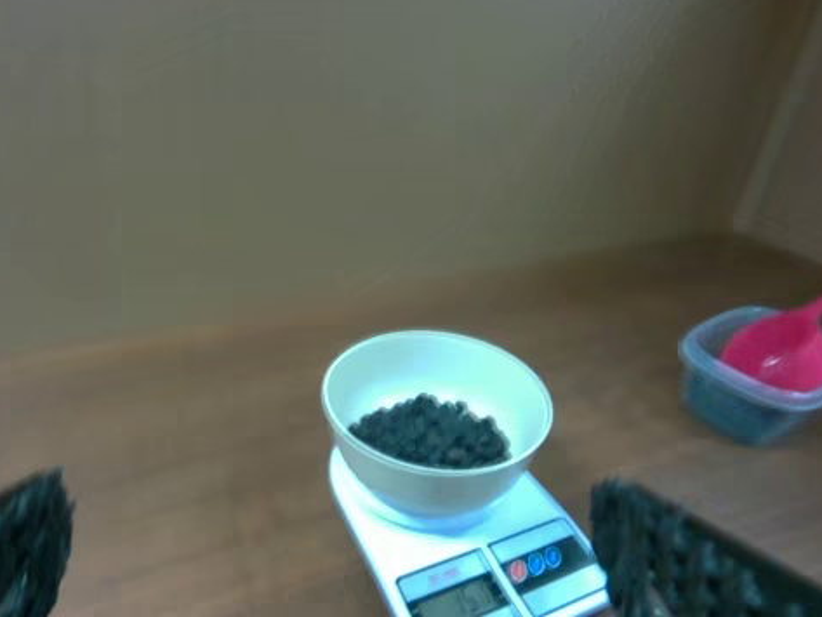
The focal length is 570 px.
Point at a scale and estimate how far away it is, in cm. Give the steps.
Position in the image: (496, 562)
Edges: (351, 532), (581, 532)
Size in pixels = 581 - 351 = 230 px
True size ≈ 16.5 cm
Depth = focal length × true size / size in pixels = 570 × 16.5 / 230 = 40.9 cm
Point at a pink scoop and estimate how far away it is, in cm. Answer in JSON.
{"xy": [782, 350], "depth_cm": 52.9}
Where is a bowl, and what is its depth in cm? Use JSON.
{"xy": [404, 364], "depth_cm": 48.9}
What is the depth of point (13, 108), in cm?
51.2
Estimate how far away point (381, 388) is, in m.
0.484
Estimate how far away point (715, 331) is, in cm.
56.5
